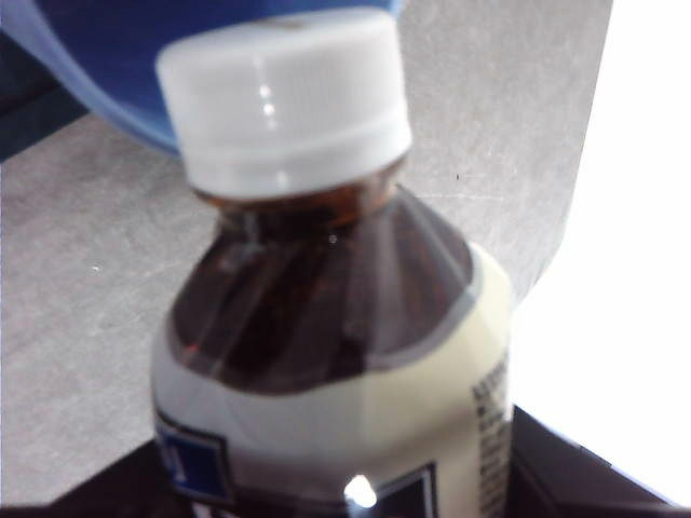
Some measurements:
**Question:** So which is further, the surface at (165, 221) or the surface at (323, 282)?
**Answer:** The surface at (165, 221)

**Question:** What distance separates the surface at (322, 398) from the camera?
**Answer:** 6 centimeters

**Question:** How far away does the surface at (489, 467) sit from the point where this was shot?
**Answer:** 7 centimeters

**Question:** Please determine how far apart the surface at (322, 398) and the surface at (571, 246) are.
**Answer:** 78 centimeters

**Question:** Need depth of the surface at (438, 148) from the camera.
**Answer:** 37 centimeters

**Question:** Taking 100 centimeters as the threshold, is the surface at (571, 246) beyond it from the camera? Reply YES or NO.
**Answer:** NO

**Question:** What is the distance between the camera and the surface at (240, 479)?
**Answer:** 6 centimeters

